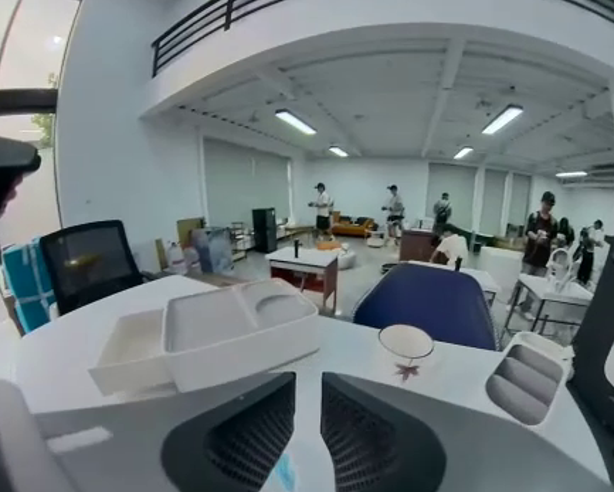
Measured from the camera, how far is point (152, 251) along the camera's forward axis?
284.9 cm

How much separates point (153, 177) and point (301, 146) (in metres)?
3.958

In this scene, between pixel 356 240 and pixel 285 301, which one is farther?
pixel 356 240

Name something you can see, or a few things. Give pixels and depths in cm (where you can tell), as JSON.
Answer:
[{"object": "wad", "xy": [280, 477]}, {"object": "box", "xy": [229, 319], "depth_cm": 32.9}]

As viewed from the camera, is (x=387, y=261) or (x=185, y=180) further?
(x=387, y=261)

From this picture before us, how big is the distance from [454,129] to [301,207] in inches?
166.71

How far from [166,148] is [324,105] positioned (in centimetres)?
263.4

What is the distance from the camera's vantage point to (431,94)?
2.403 metres

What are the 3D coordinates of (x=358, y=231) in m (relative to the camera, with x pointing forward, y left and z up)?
(5.847, -1.414, 0.405)

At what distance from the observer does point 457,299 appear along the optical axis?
1.786ft

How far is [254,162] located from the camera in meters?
5.055

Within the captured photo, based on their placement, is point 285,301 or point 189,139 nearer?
point 285,301

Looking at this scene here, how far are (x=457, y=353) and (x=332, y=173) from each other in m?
5.881

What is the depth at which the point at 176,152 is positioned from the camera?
3150 millimetres

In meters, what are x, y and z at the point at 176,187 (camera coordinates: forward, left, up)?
(3.234, 2.165, 1.006)

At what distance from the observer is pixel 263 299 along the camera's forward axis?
0.393 meters

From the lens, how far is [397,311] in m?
0.591

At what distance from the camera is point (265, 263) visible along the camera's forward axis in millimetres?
4174
